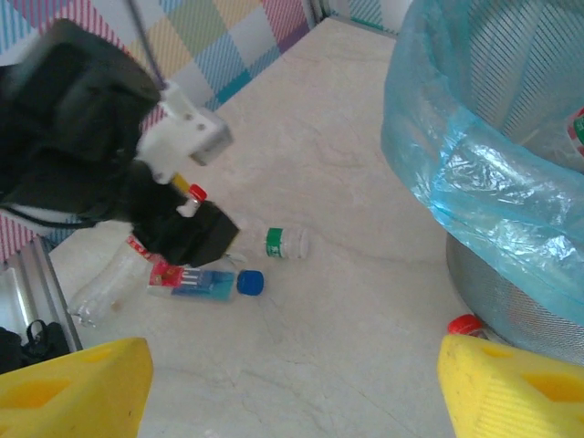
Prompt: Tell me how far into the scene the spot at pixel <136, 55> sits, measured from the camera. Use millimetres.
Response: About 604mm from the camera.

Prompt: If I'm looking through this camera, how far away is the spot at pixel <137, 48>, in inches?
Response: It's roughly 23.6in from the lens.

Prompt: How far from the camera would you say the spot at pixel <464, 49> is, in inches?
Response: Roughly 9.5in from the viewpoint.

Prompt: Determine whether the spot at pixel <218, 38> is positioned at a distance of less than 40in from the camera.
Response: Yes

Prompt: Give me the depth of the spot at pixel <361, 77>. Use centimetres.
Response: Maybe 60.0cm.

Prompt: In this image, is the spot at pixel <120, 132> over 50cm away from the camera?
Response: No

